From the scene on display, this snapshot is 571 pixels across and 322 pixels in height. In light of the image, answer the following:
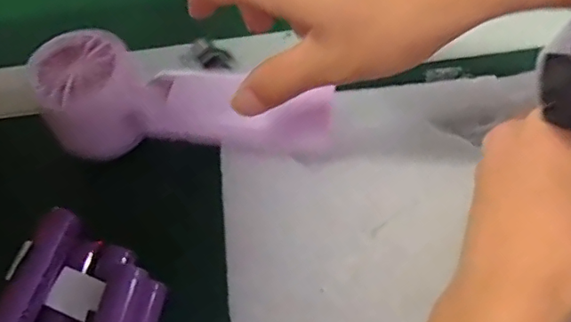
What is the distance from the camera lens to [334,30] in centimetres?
20.9

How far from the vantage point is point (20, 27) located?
1.489 ft

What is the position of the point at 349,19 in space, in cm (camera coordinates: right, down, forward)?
(2.3, -5.2, 20.3)

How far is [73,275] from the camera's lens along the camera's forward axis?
279 mm

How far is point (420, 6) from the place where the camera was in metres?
0.192

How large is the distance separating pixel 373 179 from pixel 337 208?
2.7 cm

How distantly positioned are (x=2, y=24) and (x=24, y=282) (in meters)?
0.265

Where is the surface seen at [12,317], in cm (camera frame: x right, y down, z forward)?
(-12.8, 7.3, 26.0)

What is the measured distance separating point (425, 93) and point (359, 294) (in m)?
0.127

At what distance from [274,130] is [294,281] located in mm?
81

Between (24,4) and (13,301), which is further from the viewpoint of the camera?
(24,4)

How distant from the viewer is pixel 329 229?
0.287 meters

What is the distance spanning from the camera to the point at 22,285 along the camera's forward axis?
26.6 centimetres

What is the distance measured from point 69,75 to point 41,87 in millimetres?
16

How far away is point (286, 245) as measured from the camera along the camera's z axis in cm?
28.3

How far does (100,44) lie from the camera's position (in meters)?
0.303

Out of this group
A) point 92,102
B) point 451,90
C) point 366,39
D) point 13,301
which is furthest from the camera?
point 451,90

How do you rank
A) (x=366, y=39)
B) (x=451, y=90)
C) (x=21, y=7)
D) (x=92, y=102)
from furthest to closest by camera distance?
1. (x=21, y=7)
2. (x=451, y=90)
3. (x=92, y=102)
4. (x=366, y=39)

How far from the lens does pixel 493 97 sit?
0.326 metres

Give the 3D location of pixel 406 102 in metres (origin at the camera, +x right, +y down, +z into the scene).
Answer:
(0.070, -0.034, 0.322)

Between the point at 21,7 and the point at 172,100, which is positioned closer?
the point at 172,100

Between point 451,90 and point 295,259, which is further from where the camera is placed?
point 451,90

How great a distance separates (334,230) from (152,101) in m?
0.121
